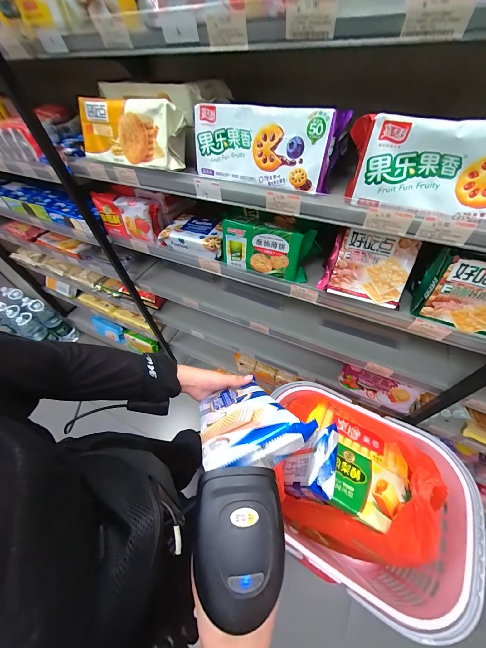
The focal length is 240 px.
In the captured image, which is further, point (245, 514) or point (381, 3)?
point (381, 3)

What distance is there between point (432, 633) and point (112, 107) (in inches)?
37.29

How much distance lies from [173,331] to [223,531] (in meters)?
1.01

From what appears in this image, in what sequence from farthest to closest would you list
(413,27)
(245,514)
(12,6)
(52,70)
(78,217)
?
1. (78,217)
2. (52,70)
3. (12,6)
4. (413,27)
5. (245,514)

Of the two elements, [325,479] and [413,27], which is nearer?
[413,27]

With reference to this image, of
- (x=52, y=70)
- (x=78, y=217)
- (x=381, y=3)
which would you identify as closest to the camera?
(x=381, y=3)

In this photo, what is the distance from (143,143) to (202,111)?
0.13 metres

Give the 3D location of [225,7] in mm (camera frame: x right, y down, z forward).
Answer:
(-21, -381, 294)

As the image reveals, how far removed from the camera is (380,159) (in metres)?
0.30

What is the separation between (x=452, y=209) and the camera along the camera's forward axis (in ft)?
0.99

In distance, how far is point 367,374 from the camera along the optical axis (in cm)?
65.7

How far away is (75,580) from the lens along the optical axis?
237mm

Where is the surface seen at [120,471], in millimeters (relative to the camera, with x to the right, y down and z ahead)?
(-159, 192, 318)

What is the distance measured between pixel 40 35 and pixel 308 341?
2.429ft

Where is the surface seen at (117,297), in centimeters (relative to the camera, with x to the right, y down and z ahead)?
(-49.7, -10.4, 96.3)

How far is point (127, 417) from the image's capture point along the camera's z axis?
3.455 ft

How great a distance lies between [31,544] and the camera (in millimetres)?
241

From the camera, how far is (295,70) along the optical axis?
1.313ft

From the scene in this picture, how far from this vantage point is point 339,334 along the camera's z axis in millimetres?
642

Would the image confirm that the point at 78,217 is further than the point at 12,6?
Yes

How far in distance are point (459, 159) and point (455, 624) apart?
0.62m

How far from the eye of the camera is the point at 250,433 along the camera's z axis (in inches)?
10.28

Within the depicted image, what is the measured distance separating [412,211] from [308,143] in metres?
0.17
